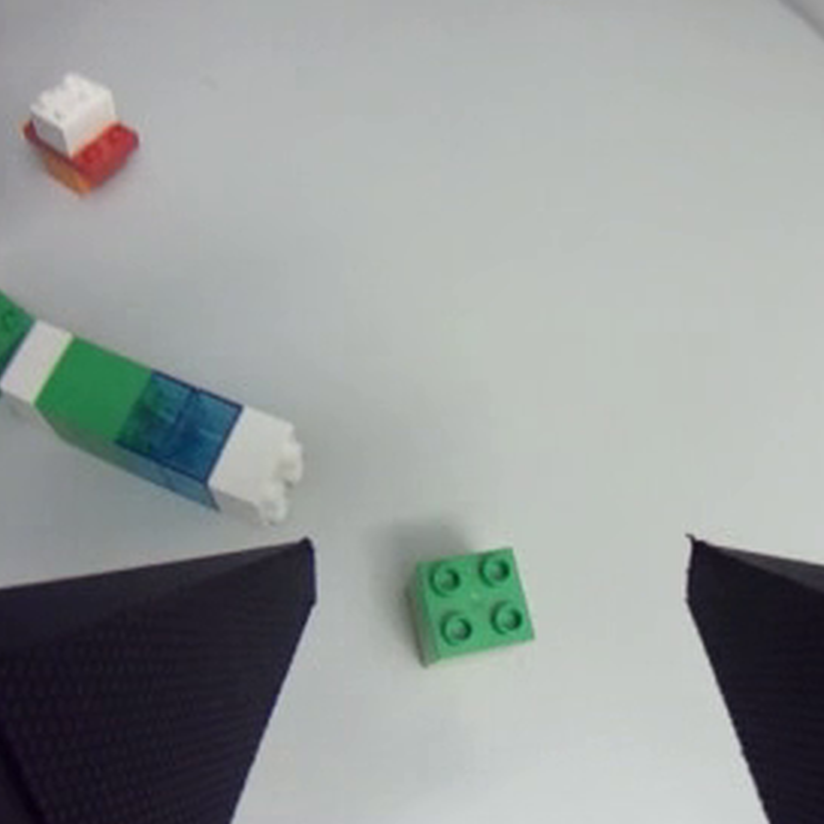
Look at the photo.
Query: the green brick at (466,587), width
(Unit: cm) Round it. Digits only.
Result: 3
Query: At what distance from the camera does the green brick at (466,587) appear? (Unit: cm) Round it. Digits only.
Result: 21
